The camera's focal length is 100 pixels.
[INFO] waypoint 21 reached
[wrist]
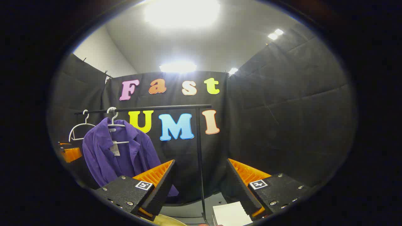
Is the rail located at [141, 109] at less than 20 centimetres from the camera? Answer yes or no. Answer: no
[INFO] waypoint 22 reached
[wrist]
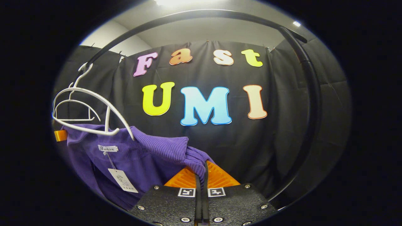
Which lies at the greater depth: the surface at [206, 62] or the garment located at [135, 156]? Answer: the surface at [206, 62]
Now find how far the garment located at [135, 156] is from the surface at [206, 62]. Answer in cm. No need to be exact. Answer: 87 centimetres
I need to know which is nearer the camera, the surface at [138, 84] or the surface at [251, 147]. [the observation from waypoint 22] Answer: the surface at [251, 147]
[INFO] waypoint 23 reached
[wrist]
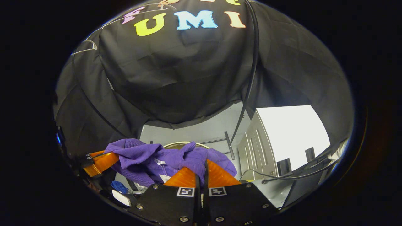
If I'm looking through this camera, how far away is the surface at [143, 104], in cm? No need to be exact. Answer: 93 centimetres
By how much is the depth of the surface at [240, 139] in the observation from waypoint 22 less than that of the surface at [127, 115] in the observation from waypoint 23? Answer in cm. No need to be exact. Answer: 31 centimetres
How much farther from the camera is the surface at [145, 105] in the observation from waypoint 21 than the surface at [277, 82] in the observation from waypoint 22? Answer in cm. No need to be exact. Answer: 39 centimetres
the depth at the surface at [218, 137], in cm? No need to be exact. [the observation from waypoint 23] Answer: 108 centimetres
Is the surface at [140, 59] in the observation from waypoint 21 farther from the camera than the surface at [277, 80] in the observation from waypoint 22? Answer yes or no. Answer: yes
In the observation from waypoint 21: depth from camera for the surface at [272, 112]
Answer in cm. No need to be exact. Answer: 56 centimetres
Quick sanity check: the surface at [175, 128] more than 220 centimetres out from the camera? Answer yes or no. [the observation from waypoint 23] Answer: no
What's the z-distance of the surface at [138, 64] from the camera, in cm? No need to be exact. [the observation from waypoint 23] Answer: 64 centimetres
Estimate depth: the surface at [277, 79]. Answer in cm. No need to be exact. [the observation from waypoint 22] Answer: 62 centimetres
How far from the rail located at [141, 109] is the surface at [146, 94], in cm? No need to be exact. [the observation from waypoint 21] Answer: 84 centimetres
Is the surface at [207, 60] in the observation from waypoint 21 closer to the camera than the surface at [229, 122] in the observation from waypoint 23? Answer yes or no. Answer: no
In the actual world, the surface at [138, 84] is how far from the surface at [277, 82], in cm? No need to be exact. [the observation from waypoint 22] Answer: 125 centimetres
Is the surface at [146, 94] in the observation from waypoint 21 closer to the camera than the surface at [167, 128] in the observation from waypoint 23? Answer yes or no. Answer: yes
